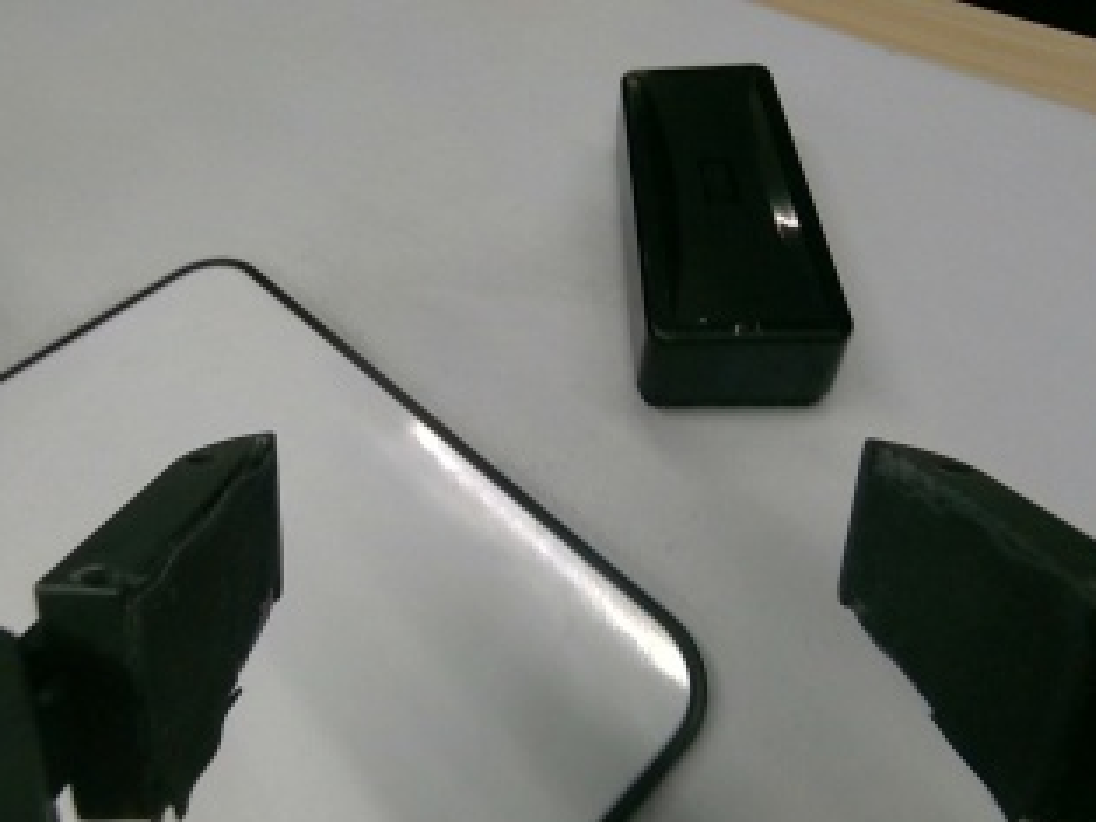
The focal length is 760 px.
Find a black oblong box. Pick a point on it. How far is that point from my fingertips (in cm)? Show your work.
Where the fingertips would meet: pixel (545, 463), depth ≈ 11.2 cm
Black oblong box: pixel (740, 320), depth ≈ 18.5 cm
Ahead = object depth - fingertip depth = 18.5 - 11.2 = 7.3 cm
Right of the fingertips ≈ 5.3 cm
Down from the fingertips ≈ -3.1 cm
Straight-line distance = sqrt(ahead^2 + right^2 + down^2) = sqrt(7.3^2 + 5.3^2 + (-3.1)^2) = 9.5 cm
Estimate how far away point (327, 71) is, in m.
0.331
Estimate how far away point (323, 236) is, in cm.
26.1
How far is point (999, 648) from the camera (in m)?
0.073
